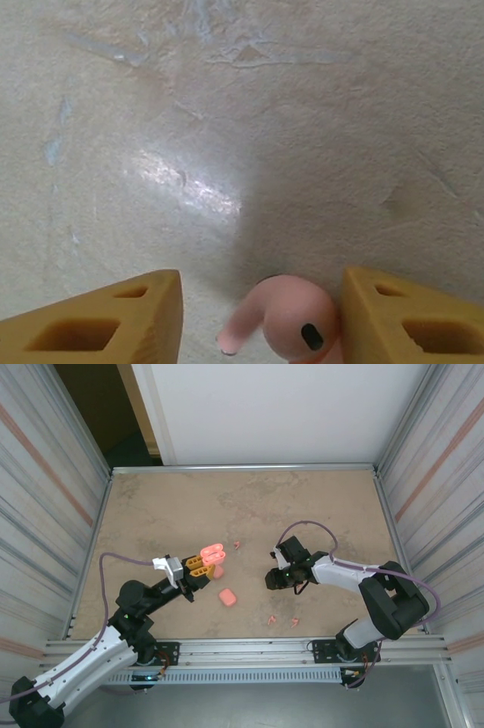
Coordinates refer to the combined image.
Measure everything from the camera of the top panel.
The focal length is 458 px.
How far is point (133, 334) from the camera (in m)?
0.066
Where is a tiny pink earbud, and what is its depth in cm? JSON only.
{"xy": [291, 325], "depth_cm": 8.7}
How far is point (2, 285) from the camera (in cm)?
13.7
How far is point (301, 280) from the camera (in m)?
0.096
